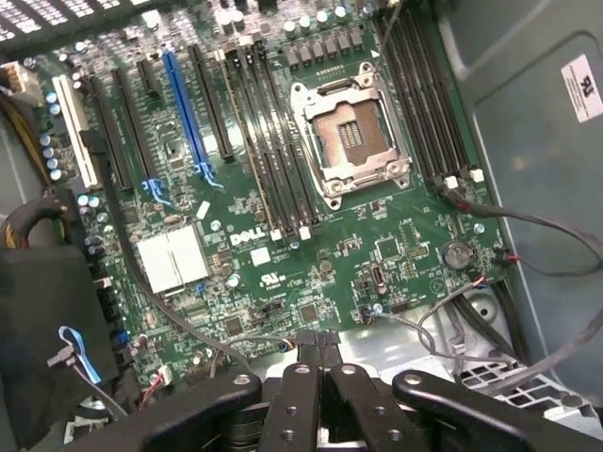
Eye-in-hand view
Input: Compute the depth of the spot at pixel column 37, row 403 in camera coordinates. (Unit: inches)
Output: It's roughly 7.3 in from the lens.
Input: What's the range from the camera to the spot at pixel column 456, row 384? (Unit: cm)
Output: Looks like 9.9 cm.
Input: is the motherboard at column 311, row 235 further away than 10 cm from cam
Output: Yes.
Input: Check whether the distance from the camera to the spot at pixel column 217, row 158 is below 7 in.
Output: No.
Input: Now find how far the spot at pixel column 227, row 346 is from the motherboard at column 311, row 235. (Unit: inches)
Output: Just about 4.1 in.
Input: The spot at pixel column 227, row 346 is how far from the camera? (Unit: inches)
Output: About 10.9 in from the camera.
